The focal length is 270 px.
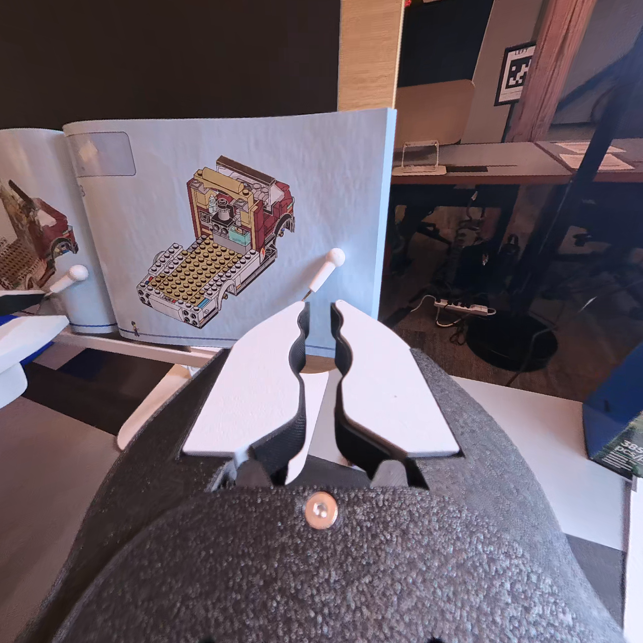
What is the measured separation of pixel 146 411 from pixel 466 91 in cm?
141.9

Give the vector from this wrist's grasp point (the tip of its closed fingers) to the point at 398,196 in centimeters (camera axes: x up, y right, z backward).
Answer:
(59.0, 36.9, -114.2)

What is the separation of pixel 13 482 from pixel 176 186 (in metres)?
0.373

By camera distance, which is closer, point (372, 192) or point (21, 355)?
point (372, 192)

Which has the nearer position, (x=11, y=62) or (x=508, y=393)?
(x=11, y=62)

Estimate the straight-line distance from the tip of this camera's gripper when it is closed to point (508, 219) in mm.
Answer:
1675

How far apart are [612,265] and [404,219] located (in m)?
1.159

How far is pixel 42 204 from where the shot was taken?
169 mm

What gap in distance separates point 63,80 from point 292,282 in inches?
6.41

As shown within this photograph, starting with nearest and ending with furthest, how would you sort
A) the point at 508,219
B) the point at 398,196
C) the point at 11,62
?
the point at 11,62 < the point at 398,196 < the point at 508,219

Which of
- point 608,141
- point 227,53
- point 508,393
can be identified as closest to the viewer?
point 227,53

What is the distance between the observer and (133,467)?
2.37 inches

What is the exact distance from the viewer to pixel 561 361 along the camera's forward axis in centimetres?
126.1

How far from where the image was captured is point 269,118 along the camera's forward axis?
129 millimetres

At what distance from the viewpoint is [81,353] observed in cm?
43.6

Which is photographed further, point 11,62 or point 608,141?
point 608,141

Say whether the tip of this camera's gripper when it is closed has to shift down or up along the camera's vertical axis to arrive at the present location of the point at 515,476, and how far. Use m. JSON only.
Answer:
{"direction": "down", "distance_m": 0.042}

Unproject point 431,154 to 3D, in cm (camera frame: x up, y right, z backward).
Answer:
(76.8, 50.9, -124.4)

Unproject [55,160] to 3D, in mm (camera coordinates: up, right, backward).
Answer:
(96, -158, -160)

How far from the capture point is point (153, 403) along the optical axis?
1.131 feet

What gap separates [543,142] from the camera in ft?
4.673

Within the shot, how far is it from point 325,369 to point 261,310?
58mm

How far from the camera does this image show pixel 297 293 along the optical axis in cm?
15.8

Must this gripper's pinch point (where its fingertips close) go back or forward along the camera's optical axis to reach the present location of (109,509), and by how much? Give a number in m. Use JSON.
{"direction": "back", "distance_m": 0.091}

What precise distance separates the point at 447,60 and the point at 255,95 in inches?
49.76

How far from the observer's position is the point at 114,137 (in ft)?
0.468

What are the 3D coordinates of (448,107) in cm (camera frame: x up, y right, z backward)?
(85.6, 51.0, -108.0)
